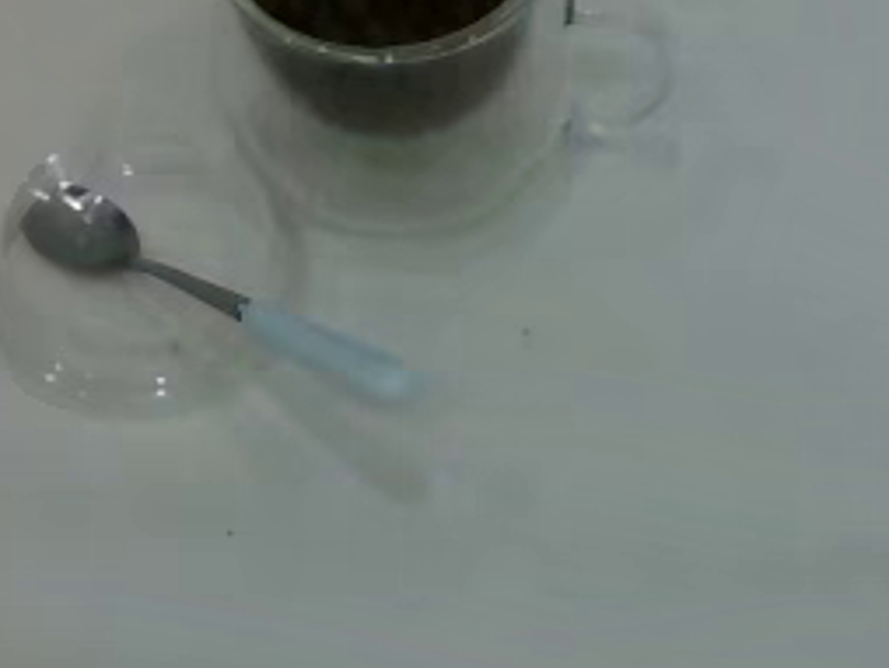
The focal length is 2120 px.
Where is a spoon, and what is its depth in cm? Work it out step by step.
Pixel: (71, 222)
Edges: (31, 204), (410, 394)
Size in the image = √((410 − 31)² + (394 − 204)²) = 424 px
True size ≈ 12.2 cm
Depth = focal length × true size / size in the image = 2120 × 12.2 / 424 = 61.0 cm
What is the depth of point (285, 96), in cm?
56.7
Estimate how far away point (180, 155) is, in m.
0.611
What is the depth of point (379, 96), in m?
0.550
